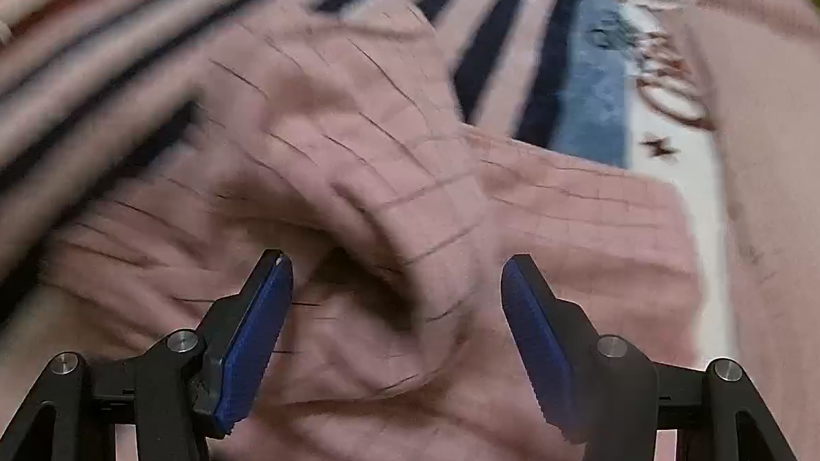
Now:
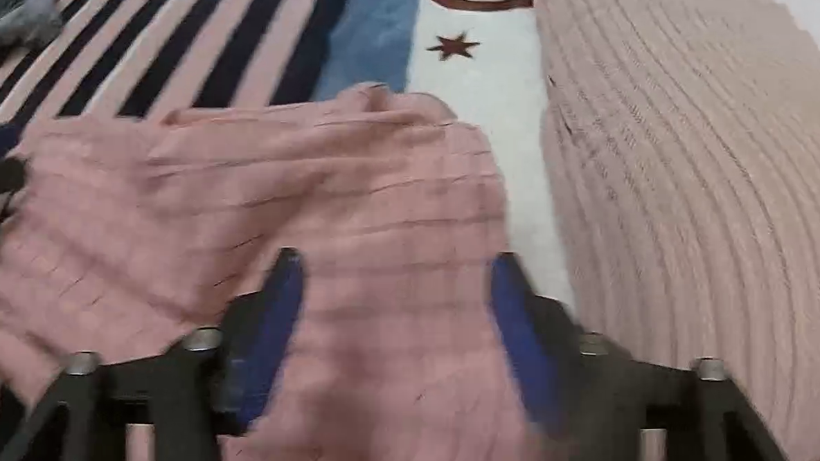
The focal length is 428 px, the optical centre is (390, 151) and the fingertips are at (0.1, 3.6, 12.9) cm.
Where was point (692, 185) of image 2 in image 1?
out of view
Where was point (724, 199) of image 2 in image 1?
out of view
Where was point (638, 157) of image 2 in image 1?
[799, 290]
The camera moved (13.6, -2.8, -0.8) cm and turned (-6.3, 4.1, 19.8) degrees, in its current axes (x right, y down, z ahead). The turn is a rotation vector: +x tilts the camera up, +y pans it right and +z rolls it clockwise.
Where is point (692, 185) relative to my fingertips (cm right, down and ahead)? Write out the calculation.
Match in image 1: out of view, so can't triangulate
Depth by eye: about 16.9 cm
Right of the camera: about 14.6 cm
Down from the camera: about 1.6 cm
From the fingertips = (right, down, depth) - fingertips = (14.6, 1.6, 16.9) - (0.1, 3.6, 12.9) = (14.5, -2.0, 4.0) cm
Between the fingers? no
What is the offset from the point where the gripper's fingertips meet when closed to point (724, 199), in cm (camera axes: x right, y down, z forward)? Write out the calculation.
Match in image 1: out of view, so can't triangulate
Depth by eye: about 15.3 cm
Right of the camera: about 15.5 cm
Down from the camera: about 2.2 cm
From the fingertips = (right, down, depth) - fingertips = (15.5, 2.2, 15.3) - (0.1, 3.6, 12.9) = (15.4, -1.4, 2.4) cm
Between the fingers? no
